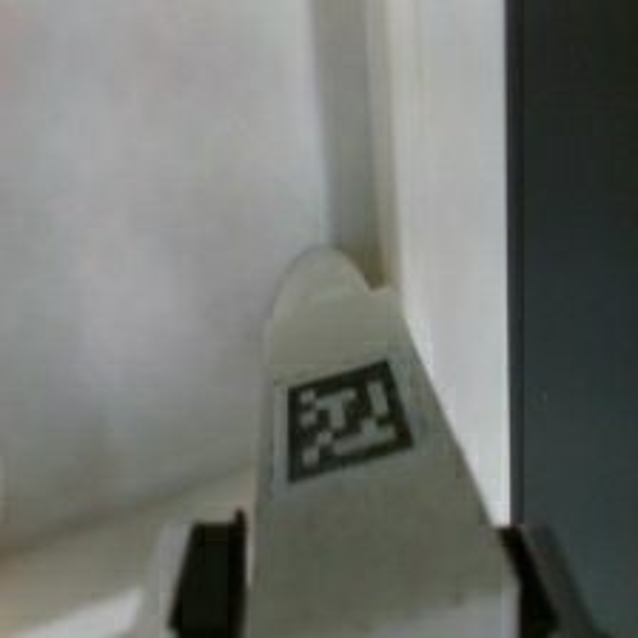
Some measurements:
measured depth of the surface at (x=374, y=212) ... 13.2 centimeters.
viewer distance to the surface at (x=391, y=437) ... 7.6 centimeters.
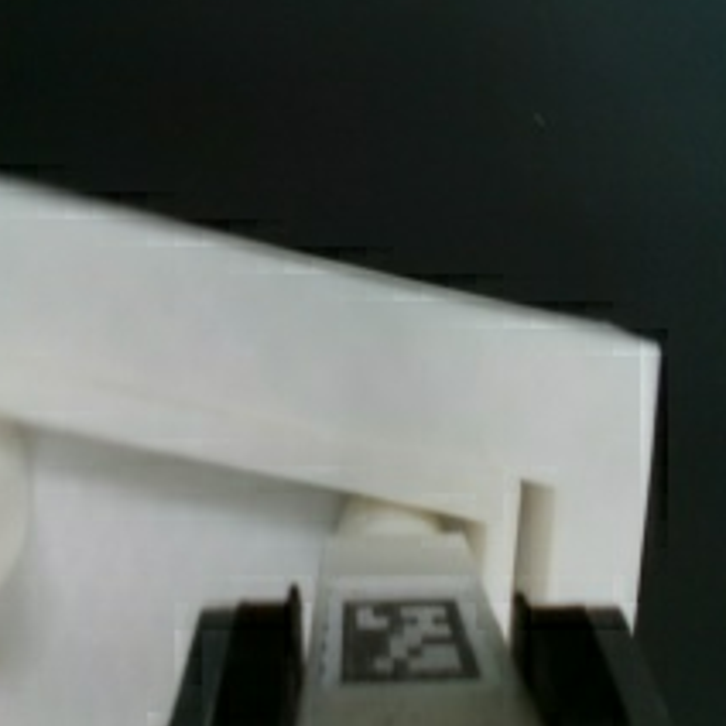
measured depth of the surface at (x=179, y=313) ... 11.6 centimeters.
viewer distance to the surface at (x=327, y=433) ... 11.7 centimeters.
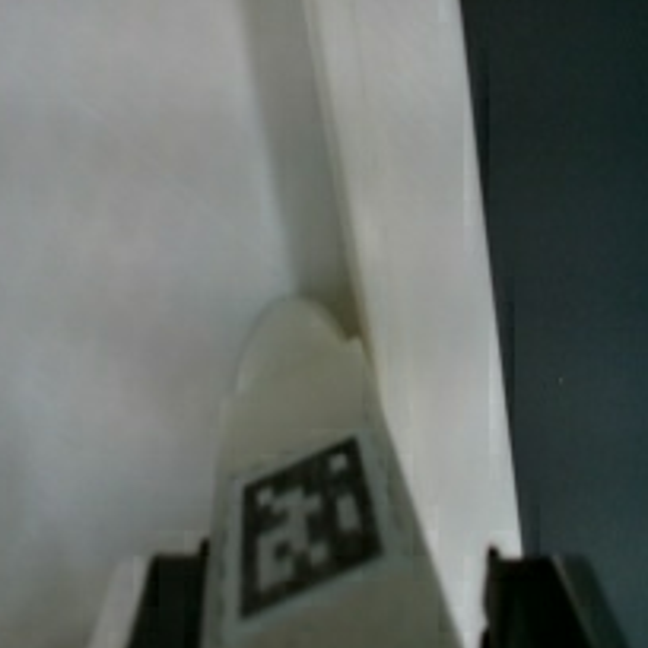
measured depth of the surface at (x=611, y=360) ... 14.9 centimeters.
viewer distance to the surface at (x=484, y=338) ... 11.1 centimeters.
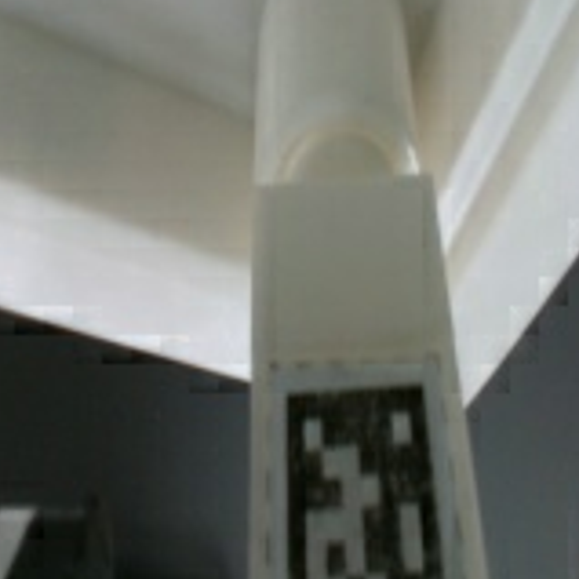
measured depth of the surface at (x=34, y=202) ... 11.3 centimeters.
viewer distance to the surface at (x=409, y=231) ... 8.8 centimeters.
